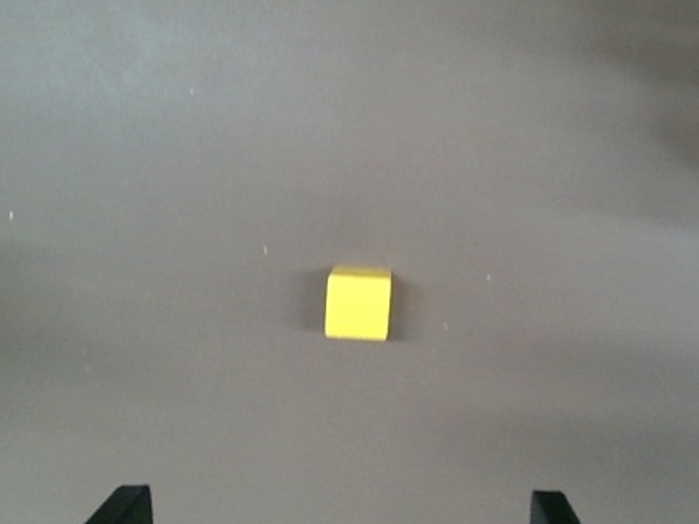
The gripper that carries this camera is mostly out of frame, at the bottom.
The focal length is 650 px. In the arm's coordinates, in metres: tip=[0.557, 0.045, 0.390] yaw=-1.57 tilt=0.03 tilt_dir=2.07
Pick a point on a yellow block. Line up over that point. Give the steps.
Yellow block: pixel (358, 290)
Spot straight below the gripper: (384, 291)
Gap right in the picture ≈ -0.020 m
Gap up in the picture ≈ 0.001 m
Picture right, in the arm's axes = (cos(yaw), sin(yaw)) = (cos(-1.57), sin(-1.57)) = (0.001, -1.000)
Picture up, in the arm's axes = (-sin(yaw), cos(yaw)) = (1.000, 0.001)
Move = gap right * picture right + gap up * picture up = -0.020 * (0.001, -1.000) + 0.001 * (1.000, 0.001) = (0.001, 0.020) m
Target = tip + move = (0.557, 0.045) + (0.001, 0.020) = (0.558, 0.065) m
Distance to move = sqrt(0.001^2 + 0.020^2) = 0.02002 m
Lined up before moving (within 0.02 m)? 0.02002 >= 0.02, so no
